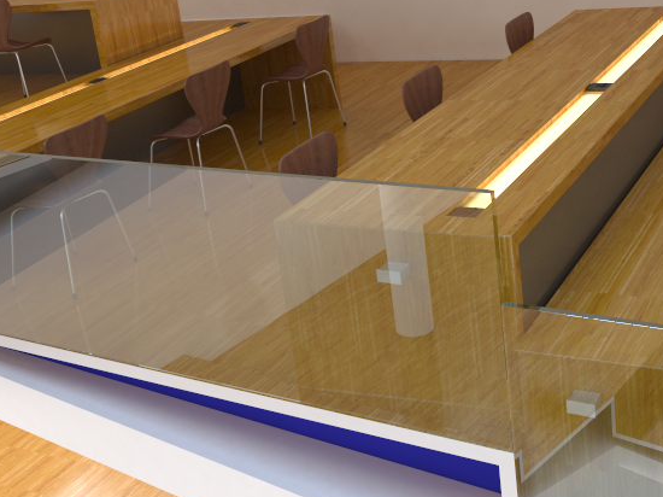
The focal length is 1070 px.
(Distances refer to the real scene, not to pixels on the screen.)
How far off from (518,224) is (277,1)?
5.74 metres

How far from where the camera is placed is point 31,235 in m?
3.89

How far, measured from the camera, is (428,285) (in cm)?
298

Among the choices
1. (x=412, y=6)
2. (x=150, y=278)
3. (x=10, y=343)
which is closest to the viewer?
(x=150, y=278)

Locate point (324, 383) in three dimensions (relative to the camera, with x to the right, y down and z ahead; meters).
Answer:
(-0.02, 0.41, 3.35)

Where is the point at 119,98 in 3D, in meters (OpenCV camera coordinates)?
(-1.04, -0.74, 5.21)

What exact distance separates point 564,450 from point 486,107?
1635 millimetres

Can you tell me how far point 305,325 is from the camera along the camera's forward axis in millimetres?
3298

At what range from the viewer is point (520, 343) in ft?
9.48

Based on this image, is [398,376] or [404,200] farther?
[398,376]

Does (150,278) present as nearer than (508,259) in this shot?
No

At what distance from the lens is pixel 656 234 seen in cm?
359

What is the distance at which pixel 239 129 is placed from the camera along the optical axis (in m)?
6.73

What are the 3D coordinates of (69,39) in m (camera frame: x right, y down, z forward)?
(-1.77, -1.41, 7.12)

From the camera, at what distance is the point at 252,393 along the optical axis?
11.6 ft

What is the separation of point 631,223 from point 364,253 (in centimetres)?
114

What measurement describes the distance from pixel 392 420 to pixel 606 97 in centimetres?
163

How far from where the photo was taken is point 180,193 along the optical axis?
3.38 meters

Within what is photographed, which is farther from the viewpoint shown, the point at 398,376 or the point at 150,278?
the point at 150,278

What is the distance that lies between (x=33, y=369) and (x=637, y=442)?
2.47 metres

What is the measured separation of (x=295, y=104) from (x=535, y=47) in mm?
2341

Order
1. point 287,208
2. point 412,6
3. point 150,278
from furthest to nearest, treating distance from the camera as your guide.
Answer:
point 412,6, point 150,278, point 287,208

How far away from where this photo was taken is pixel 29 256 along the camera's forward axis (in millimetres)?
3942
